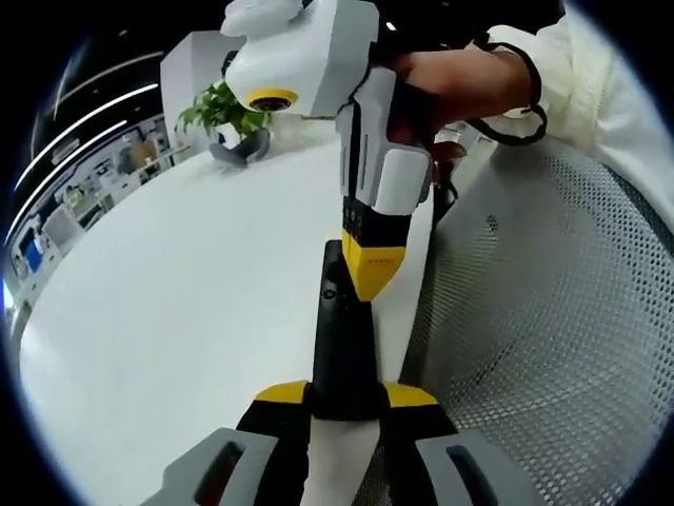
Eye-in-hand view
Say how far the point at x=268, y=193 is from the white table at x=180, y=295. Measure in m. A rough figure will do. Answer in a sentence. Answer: From the point at x=268, y=193 to the white table at x=180, y=295 it is 0.22 meters.
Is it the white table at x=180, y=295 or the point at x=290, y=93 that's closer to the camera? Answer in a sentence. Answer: Looking at the white table at x=180, y=295 and the point at x=290, y=93, the camera sits closer to the point at x=290, y=93.
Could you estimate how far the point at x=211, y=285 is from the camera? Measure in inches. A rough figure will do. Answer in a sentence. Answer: The z-distance from the camera to the point at x=211, y=285 is 7 inches.
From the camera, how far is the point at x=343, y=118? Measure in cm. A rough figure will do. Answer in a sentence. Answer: The point at x=343, y=118 lies at roughly 11 centimeters from the camera.
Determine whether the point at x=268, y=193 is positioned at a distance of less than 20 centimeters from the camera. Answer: no
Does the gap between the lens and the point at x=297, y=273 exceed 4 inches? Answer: yes
